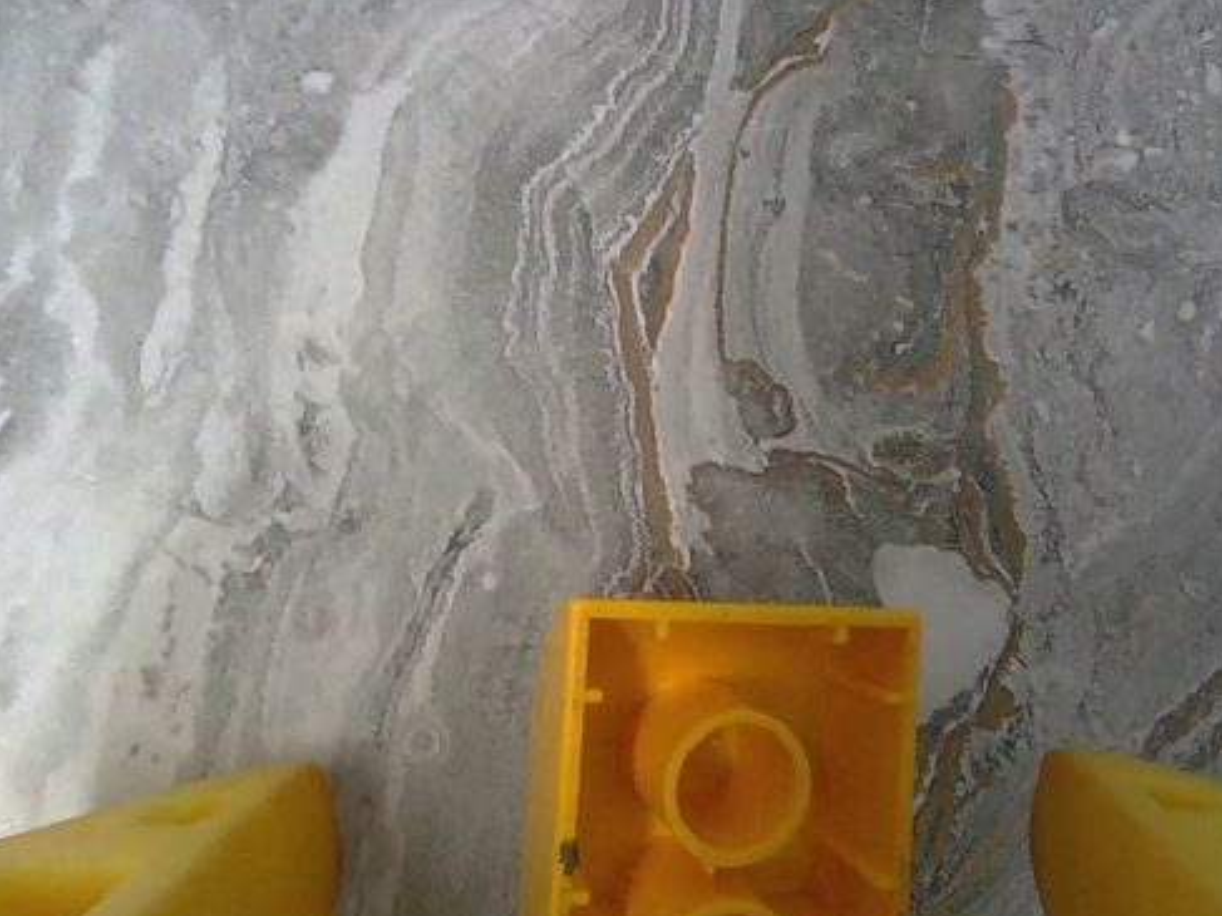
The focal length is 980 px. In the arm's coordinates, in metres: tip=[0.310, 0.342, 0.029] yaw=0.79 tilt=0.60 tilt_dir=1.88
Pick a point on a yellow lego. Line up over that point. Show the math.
Yellow lego: at (723, 836)
Going straight down, the gripper lands at: (686, 803)
Error right in the image ≈ 0.000 m
Error up in the image ≈ 0.000 m
Image right, in the arm's axes = (cos(yaw), sin(yaw)) = (cos(0.79), sin(0.79)) = (0.704, 0.710)
Image up, in the arm's axes = (-sin(yaw), cos(yaw)) = (-0.710, 0.704)
Move = error right × image right + error up × image up = 0.000 × (0.704, 0.710) + 0.000 × (-0.710, 0.704) = (0.000, 0.000) m
Goal = tip + move = (0.310, 0.342) + (0.000, 0.000) = (0.310, 0.342) m
Length of the move = √(0.000² + 0.000²) = 0.000 m
Already lined up (within 0.02 m)? 0.000 < 0.02, so yes
